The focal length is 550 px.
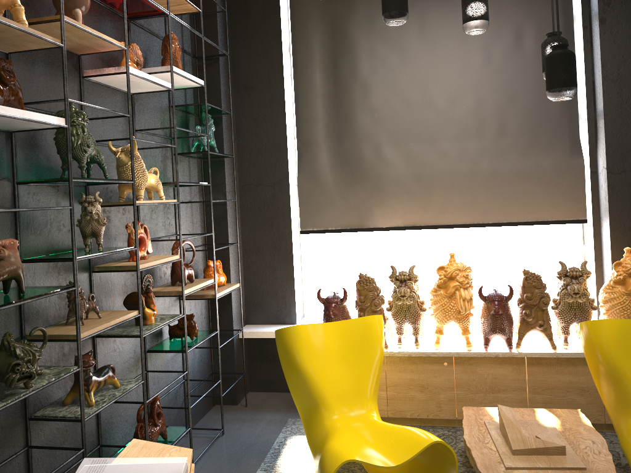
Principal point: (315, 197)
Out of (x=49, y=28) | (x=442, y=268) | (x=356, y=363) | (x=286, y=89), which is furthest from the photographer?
(x=286, y=89)

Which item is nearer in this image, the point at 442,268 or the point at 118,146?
the point at 118,146

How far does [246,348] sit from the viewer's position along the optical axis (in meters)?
4.53

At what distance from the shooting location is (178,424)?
3.67 m

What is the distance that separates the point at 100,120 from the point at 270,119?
5.70 ft

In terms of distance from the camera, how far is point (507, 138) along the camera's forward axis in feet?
13.6

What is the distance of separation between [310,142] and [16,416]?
282cm

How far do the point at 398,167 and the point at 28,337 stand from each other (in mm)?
2834

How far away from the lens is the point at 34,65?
2.48m

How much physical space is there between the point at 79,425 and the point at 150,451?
0.66 meters

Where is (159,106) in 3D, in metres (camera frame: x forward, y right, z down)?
(3.65, -1.04, -0.60)

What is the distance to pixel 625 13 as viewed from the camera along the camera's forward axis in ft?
12.3

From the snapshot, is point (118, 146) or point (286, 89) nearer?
point (118, 146)

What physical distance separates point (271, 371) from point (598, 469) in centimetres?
264

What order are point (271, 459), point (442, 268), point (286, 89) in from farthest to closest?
point (286, 89) → point (442, 268) → point (271, 459)

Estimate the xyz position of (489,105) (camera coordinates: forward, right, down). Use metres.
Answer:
(4.16, 1.33, -0.70)

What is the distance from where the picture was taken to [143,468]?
201 cm

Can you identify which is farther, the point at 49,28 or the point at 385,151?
the point at 385,151

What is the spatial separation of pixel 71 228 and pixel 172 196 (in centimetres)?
151

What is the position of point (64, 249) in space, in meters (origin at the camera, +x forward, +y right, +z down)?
(2.62, -1.21, 0.25)

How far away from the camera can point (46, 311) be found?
248 centimetres

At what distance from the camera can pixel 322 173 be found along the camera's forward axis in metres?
4.41

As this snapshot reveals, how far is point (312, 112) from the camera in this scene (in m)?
4.43
